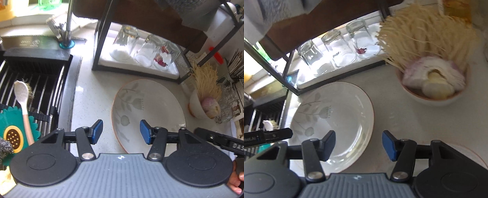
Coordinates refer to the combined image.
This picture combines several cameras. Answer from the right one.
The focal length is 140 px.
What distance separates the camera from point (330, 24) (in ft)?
0.987

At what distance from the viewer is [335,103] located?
12.13 inches

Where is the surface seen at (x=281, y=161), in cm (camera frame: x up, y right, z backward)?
(-3.3, -4.4, -6.0)

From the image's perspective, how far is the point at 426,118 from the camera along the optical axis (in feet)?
0.758

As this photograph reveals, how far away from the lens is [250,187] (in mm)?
36

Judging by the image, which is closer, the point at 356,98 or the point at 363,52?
the point at 356,98

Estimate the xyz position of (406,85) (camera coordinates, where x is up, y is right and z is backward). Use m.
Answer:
(0.019, 0.056, -0.194)

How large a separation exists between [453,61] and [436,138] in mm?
122

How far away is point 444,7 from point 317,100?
383mm

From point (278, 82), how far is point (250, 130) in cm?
23.2

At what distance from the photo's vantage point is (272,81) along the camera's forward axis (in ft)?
1.615

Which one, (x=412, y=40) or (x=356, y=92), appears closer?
(x=412, y=40)

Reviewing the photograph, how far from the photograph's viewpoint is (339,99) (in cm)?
30.2

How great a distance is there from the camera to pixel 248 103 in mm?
499

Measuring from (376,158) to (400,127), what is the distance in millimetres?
65

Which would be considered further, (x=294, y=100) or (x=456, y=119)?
(x=294, y=100)

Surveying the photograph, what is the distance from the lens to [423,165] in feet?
0.602
